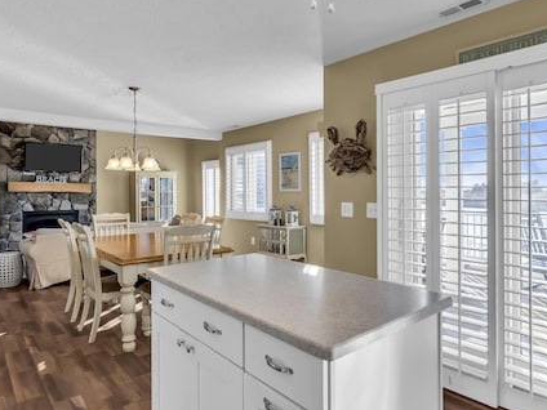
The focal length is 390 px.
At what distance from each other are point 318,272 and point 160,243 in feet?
7.91

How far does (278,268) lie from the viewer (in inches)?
80.1

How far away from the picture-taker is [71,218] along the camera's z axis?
25.7 feet

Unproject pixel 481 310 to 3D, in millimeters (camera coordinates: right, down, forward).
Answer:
(1223, 613, 2270)

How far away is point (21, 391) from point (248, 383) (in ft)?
6.62

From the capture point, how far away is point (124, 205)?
8465mm

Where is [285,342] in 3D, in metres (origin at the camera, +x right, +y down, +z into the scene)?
(0.04, 0.40, 1.18)

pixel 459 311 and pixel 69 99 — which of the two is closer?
pixel 459 311

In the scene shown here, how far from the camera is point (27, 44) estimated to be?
3.10m

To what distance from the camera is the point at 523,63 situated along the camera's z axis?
2.06m

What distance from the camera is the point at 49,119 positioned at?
589 cm

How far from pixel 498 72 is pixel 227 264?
1.89 m

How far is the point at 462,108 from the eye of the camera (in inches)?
90.8

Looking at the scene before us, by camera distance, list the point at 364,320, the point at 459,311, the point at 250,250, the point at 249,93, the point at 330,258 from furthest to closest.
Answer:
the point at 250,250, the point at 249,93, the point at 330,258, the point at 459,311, the point at 364,320

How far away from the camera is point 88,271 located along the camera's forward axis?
11.4ft

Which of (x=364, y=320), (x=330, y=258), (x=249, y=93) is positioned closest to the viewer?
(x=364, y=320)

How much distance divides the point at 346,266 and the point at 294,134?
3330mm

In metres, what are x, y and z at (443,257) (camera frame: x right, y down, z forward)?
(1.07, 0.33, 2.44)

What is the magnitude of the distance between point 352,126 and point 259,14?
3.65 feet

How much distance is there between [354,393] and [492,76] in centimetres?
194

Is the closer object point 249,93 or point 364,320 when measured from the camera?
point 364,320

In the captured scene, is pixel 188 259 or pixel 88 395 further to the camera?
pixel 188 259

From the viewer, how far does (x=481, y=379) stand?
2.29 meters
